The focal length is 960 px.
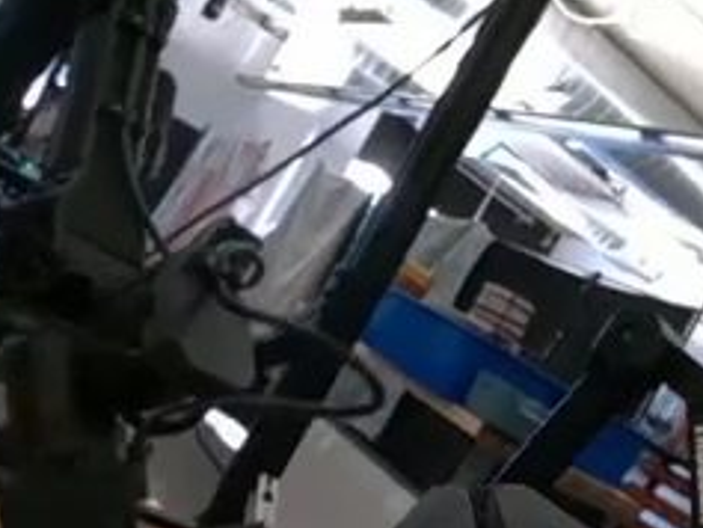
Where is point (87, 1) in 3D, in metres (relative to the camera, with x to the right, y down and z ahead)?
(-0.156, -0.154, 0.595)

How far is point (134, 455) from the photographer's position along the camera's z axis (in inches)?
17.56

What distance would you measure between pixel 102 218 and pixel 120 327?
72 mm

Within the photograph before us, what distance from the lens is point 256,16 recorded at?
206.04 inches

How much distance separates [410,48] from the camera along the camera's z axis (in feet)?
17.186

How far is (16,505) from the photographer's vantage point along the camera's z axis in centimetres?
41.9

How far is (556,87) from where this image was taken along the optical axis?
210.62 inches

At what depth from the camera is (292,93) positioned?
17.098 feet

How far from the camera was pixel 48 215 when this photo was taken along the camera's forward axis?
48.7 cm

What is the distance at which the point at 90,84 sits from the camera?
0.549 meters

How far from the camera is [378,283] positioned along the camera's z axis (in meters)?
0.817

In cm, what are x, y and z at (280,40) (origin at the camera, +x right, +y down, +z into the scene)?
(-36.9, -116.9, 524.2)

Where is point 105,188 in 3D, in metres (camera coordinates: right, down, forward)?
(-0.129, -0.039, 0.517)

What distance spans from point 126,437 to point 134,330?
0.167ft
